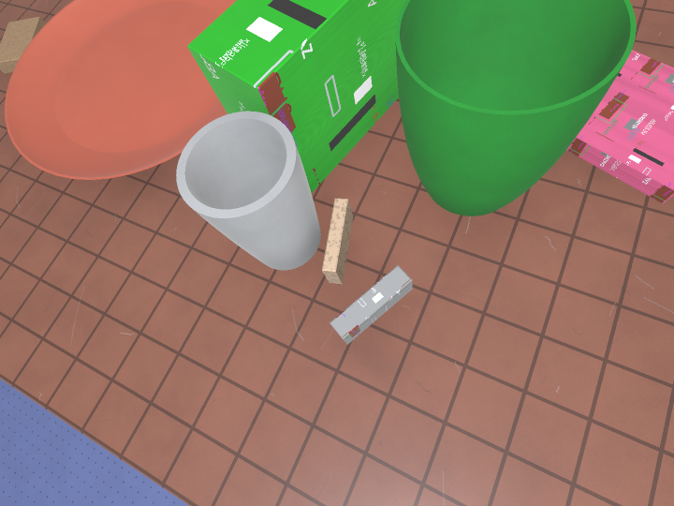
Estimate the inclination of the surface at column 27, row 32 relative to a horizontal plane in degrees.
1 degree.
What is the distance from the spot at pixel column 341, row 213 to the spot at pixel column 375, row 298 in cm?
6 cm.
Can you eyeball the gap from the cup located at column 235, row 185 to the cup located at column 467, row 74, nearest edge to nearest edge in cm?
6 cm.
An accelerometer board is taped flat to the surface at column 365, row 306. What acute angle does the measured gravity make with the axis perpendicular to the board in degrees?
0 degrees.
